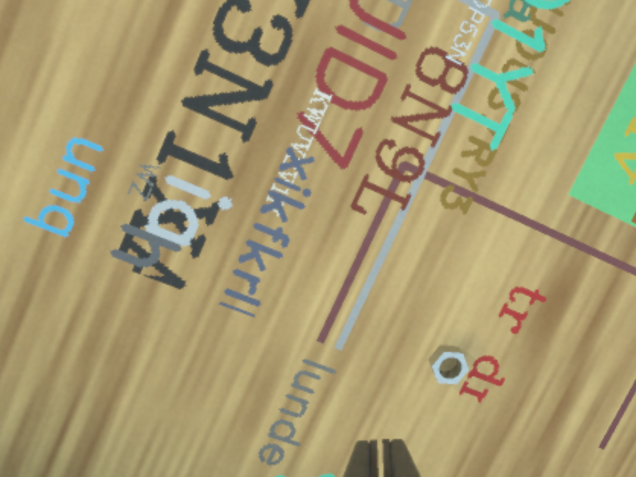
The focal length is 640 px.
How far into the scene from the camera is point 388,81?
0.166m

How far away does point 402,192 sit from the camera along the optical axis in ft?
0.568

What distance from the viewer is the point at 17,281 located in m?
0.172

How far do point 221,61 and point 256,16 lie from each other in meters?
0.014

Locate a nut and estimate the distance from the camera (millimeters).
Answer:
[454, 372], 185 millimeters

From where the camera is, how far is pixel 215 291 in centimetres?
17.7

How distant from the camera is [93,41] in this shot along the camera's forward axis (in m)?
0.159

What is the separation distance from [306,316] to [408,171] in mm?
49

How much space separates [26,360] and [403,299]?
0.336ft

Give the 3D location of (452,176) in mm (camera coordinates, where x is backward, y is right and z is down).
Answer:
(-173, 37, -17)

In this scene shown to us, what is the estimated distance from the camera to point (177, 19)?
0.521 feet

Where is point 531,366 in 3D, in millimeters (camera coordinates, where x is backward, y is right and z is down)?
(-189, 64, 39)

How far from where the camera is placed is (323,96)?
0.543 feet

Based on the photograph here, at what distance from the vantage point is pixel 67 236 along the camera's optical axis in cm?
17.0
